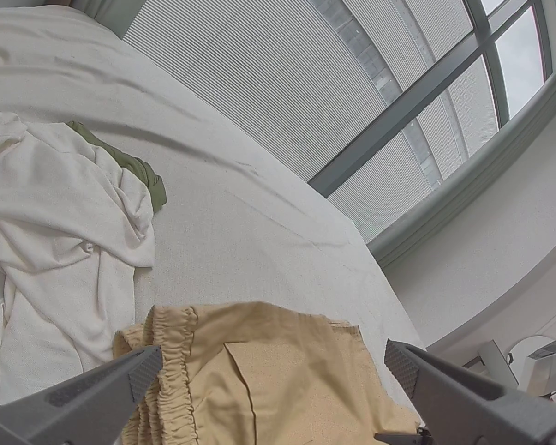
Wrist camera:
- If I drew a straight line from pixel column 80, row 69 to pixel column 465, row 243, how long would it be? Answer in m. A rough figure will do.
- ~2.38 m.
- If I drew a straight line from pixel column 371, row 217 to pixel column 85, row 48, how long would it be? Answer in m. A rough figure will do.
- ~1.80 m.
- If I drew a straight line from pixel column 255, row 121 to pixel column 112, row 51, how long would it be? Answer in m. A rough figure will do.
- ~0.75 m.
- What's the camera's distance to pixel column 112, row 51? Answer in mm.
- ~539 mm.
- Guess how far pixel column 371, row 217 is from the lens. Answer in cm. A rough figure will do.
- ~171 cm.
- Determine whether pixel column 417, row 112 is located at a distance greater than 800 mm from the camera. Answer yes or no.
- Yes.
